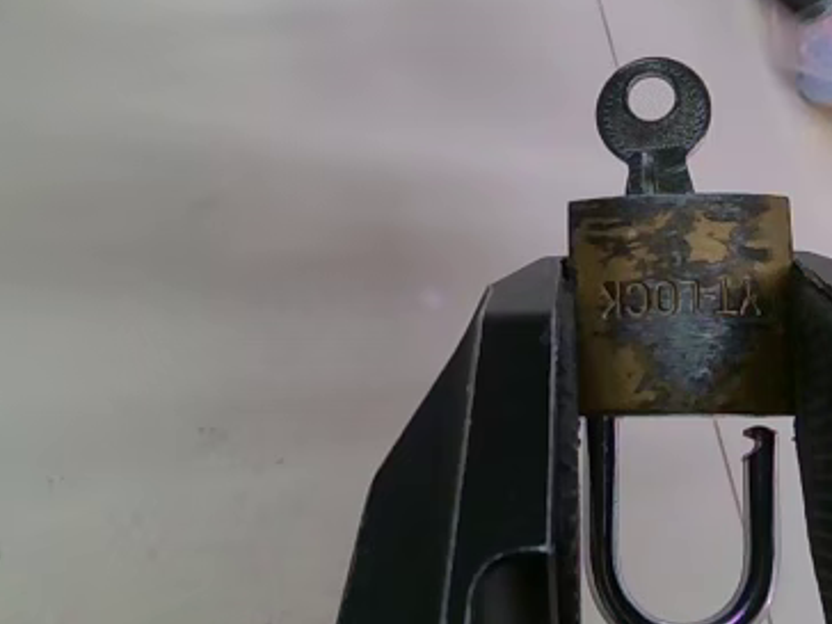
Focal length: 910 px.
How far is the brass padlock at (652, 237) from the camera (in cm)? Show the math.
Actual size ≈ 2.3 cm
Opposite edges: (570, 237), (789, 237)
Size in pixels = 789 - 570 = 219 px
Depth = focal length · actual size / size in pixels = 910 · 2.3 / 219 = 9.6 cm
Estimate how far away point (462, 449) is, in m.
0.067
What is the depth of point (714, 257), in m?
0.095
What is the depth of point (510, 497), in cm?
6.3
